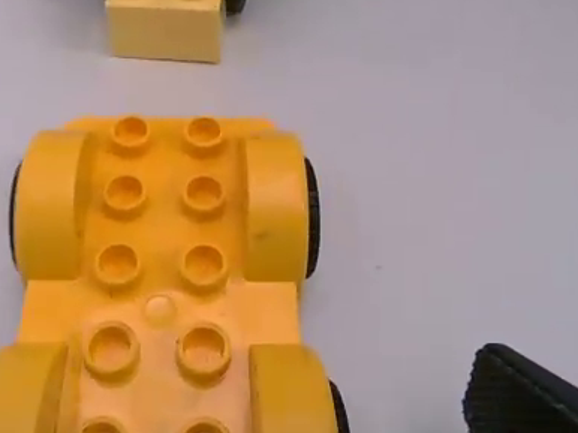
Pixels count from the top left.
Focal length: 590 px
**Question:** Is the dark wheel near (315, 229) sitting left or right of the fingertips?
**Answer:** Confirmed: right.

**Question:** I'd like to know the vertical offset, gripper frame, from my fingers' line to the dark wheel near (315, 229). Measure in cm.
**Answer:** 0.8cm up.

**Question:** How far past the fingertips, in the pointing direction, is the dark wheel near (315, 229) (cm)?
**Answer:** Roughly 3.3cm.

